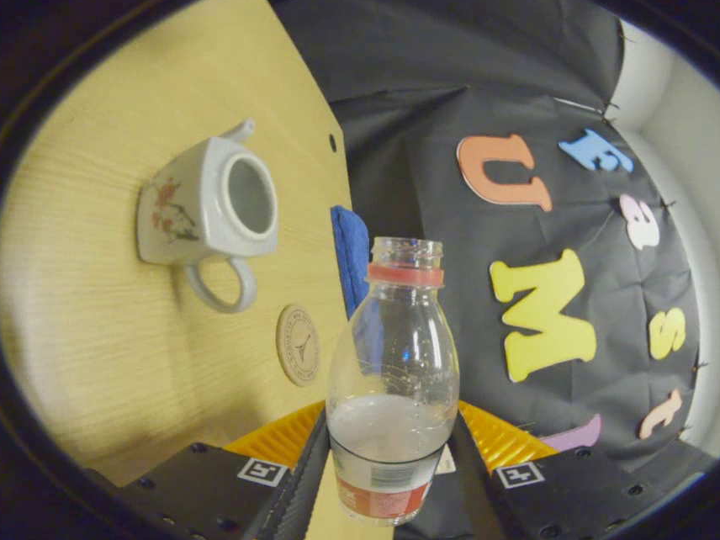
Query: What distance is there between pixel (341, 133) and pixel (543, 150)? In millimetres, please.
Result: 676
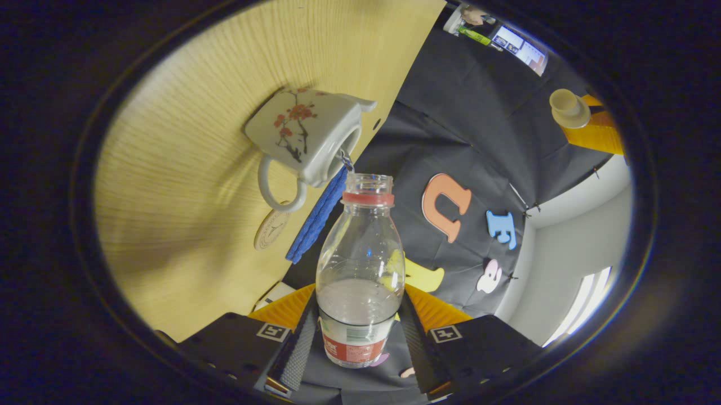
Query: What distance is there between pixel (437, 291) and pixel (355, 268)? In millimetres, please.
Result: 788
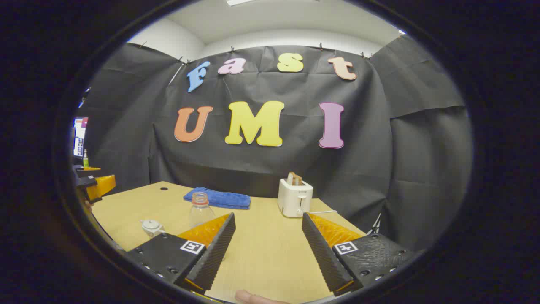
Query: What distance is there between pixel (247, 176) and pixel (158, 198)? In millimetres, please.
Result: 534
